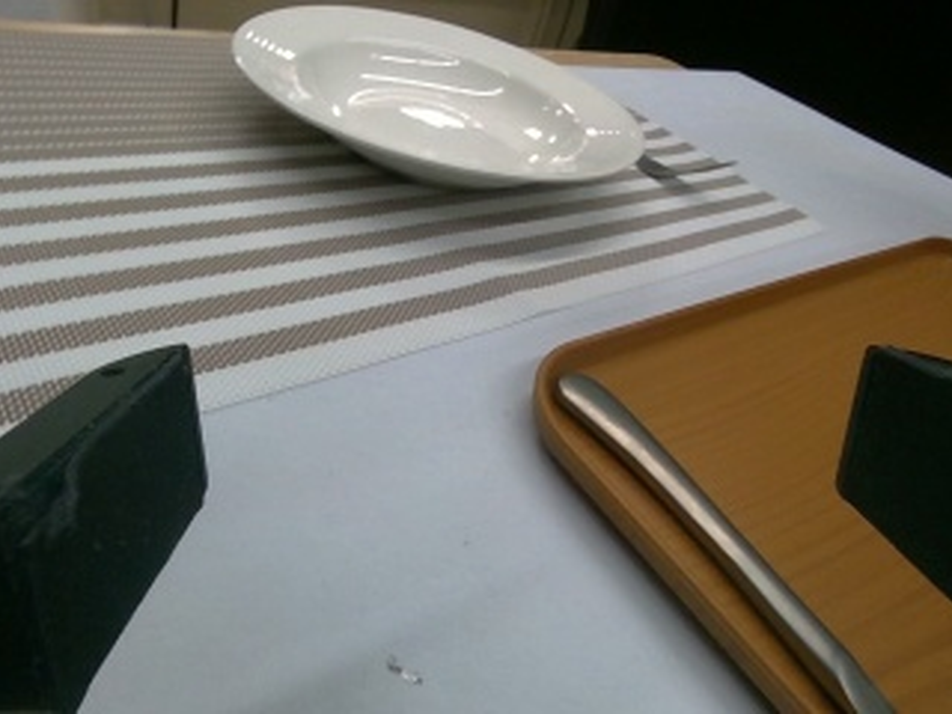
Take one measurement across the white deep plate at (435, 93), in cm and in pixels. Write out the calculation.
Actual size ~ 20.2 cm
Edges: (230, 45), (638, 157)
Size in pixels = sqrt((638 - 230)**2 + (157 - 45)**2) = 423 px
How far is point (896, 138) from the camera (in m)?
1.098
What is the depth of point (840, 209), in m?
0.439
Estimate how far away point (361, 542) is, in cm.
16.1
